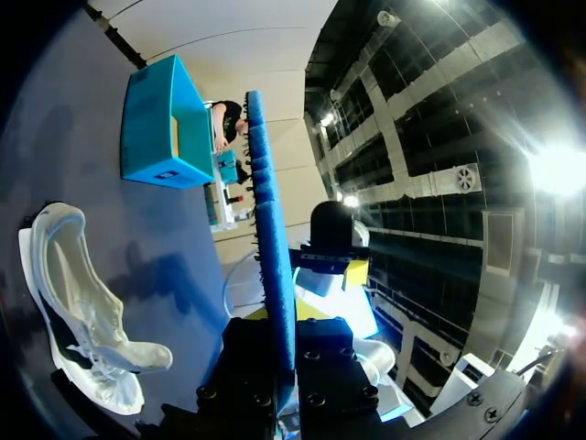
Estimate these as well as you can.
### Tell me the distance between the camera and point (277, 67). I need it in m. Leave out the unit.
1.75

### From the camera, how far is point (425, 316) in m? Leave out the unit.
3.68

### Determine whether point (319, 183) or point (213, 315) is closer to the camera.
point (213, 315)

### From this vantage point, how far off is point (373, 224) in m? Leave out the unit.
5.35

### Hey, which is nearer the camera, point (328, 124) or point (304, 221)?
point (304, 221)

